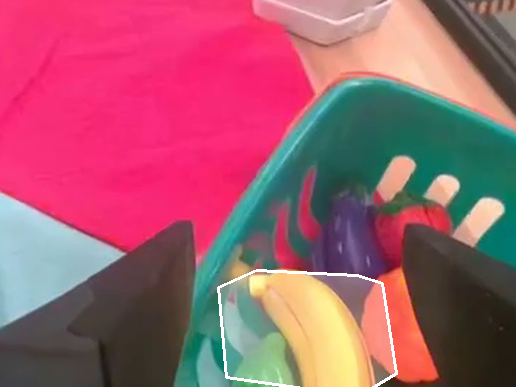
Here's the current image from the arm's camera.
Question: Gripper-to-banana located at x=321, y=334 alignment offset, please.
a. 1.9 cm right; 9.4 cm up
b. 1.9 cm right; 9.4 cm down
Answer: b.

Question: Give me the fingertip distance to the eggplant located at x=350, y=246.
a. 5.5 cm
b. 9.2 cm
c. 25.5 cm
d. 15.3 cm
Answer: d.

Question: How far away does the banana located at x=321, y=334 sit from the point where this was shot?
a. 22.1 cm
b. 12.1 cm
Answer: a.

